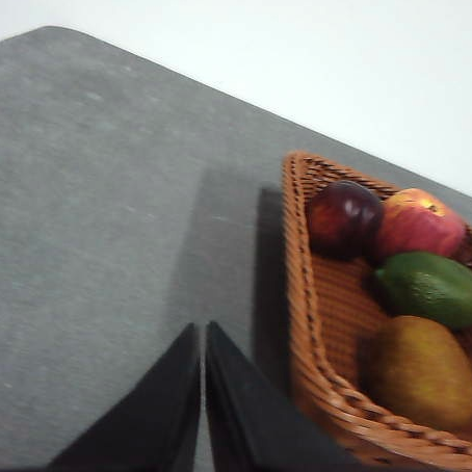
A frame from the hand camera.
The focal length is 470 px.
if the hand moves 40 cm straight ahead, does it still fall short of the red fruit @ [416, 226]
no
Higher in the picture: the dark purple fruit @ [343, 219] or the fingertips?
the dark purple fruit @ [343, 219]
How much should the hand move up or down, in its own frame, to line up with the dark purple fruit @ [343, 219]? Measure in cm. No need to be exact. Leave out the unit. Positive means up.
-6
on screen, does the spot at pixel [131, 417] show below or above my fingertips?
below
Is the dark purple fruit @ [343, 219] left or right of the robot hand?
right
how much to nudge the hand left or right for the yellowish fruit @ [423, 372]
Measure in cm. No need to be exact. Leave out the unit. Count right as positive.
+12
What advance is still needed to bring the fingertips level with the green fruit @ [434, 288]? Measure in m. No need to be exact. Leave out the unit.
0.20
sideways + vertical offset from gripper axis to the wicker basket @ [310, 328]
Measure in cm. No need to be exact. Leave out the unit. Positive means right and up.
(+5, -6)
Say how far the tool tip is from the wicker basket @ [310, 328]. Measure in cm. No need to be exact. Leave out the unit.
13
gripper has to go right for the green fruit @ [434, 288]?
yes
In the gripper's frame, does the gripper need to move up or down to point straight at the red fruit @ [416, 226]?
down
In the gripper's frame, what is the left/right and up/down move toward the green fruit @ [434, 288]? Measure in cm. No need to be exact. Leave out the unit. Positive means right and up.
(+16, -9)
